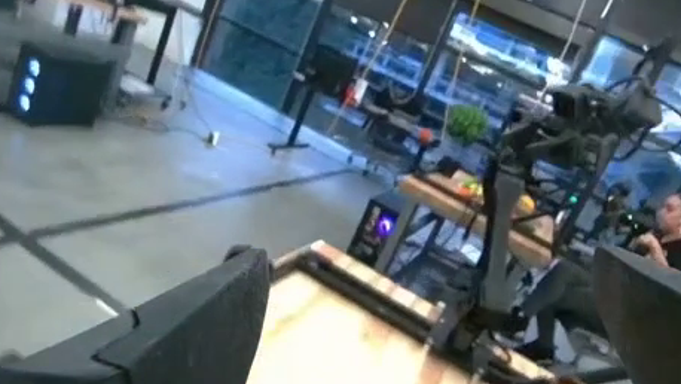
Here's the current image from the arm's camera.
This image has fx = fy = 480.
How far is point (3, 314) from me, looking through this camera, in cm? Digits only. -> 185.5
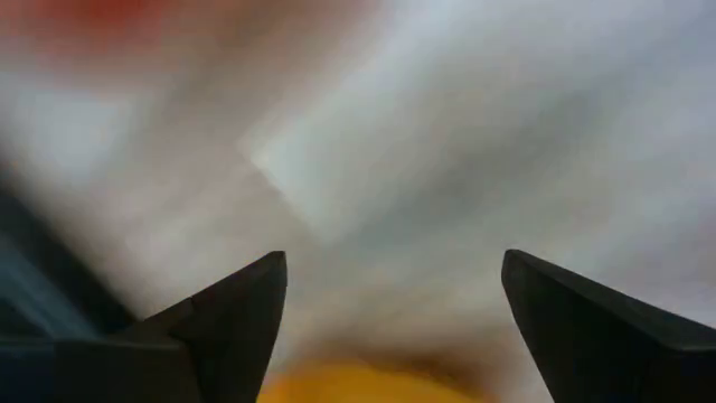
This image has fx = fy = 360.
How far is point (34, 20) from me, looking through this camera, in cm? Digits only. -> 13.7
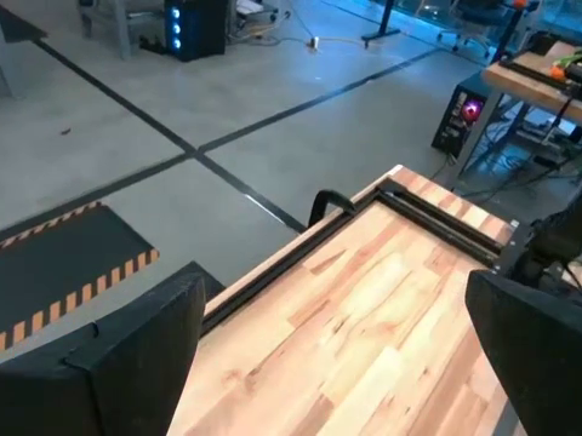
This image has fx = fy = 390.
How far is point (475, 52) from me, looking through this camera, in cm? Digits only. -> 476.4
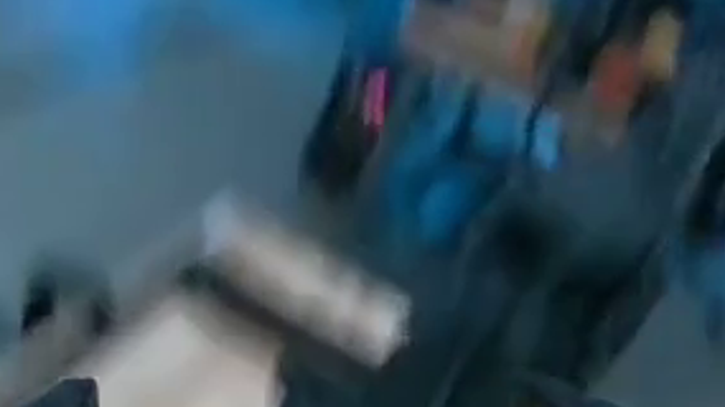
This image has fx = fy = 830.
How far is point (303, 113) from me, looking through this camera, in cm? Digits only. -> 358.8
